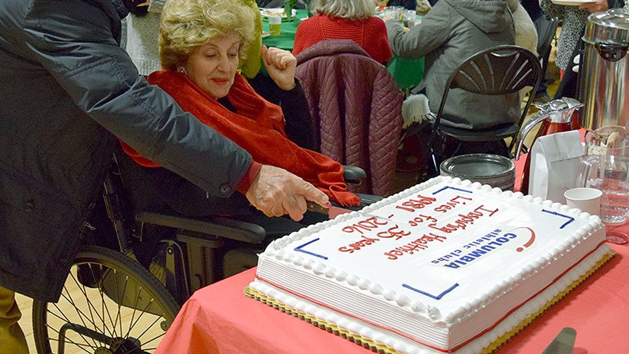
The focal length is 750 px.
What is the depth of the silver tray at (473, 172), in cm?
178.2
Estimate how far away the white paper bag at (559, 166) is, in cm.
151.3
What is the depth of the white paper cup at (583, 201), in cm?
142.5
